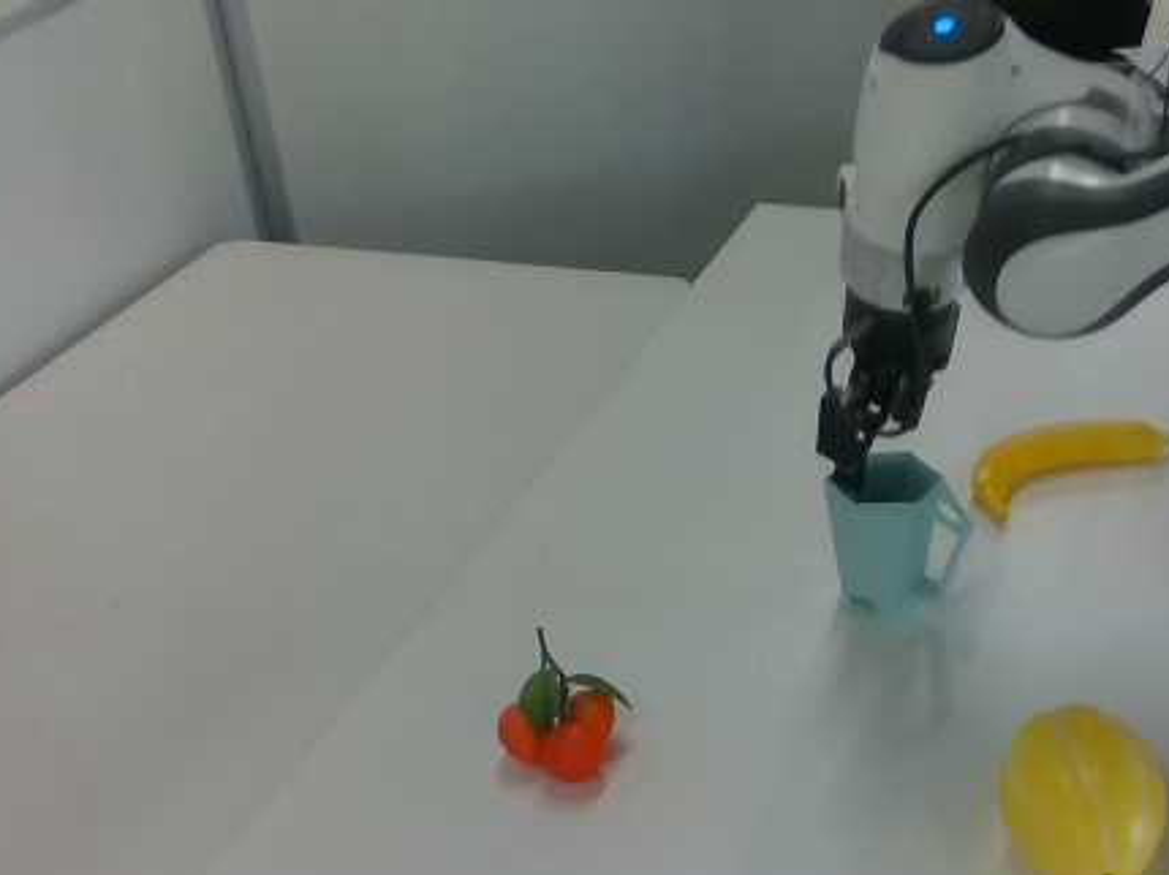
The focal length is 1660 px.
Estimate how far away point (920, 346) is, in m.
1.095
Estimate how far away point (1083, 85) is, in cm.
95.3
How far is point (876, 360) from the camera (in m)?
1.108
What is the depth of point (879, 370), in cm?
112.0
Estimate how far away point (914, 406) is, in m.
1.223
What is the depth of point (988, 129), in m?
0.964
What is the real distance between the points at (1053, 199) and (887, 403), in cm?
26.4
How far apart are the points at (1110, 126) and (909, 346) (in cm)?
20.3
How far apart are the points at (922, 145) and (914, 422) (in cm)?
30.2
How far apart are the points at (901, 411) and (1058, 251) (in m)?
0.340
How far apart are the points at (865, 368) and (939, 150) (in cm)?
18.6
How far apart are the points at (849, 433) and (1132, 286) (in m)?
0.255
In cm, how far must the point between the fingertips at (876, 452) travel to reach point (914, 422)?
3.8
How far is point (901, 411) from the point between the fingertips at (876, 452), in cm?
3.8
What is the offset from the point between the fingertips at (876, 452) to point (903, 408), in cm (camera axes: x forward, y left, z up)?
0.6, -2.1, 3.3
